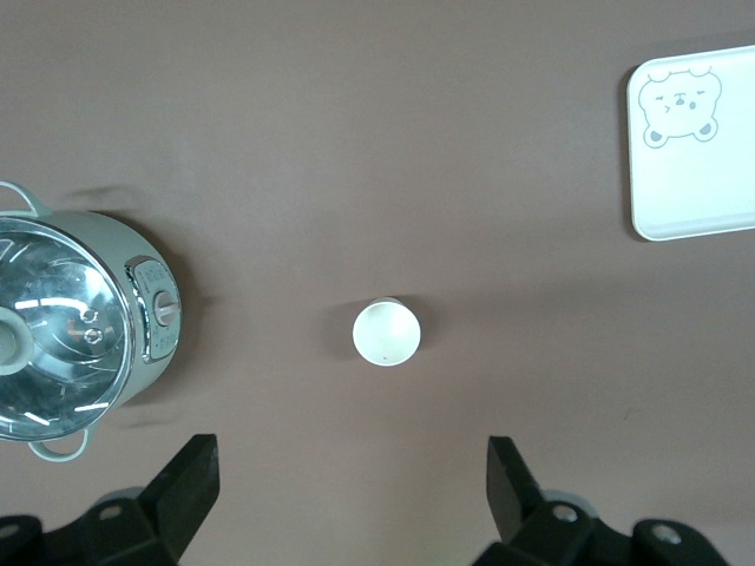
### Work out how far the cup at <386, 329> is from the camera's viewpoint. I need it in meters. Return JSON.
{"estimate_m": 0.533}

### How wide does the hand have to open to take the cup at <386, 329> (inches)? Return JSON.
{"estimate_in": 3.0}

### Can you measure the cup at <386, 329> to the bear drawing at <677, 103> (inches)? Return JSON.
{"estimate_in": 18.1}

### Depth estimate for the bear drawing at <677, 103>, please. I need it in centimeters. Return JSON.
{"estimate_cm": 56.5}

